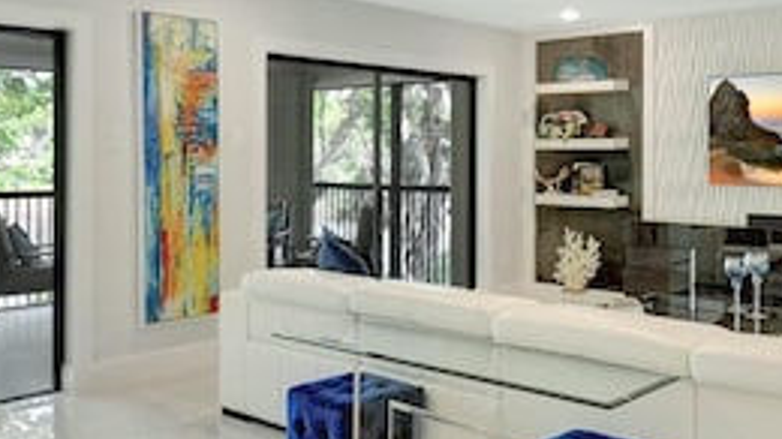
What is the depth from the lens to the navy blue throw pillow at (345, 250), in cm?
470.3
